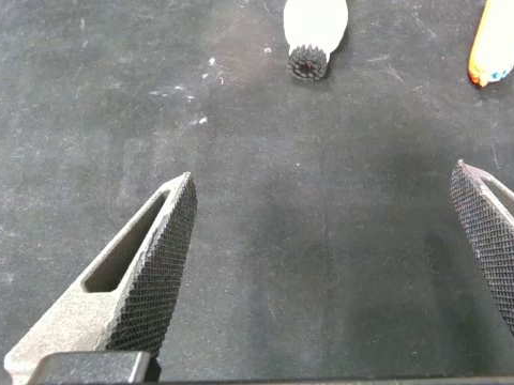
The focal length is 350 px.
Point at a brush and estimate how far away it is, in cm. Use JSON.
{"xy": [314, 31], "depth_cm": 22.1}
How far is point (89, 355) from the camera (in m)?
0.061
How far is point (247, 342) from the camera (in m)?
0.177
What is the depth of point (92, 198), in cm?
20.8
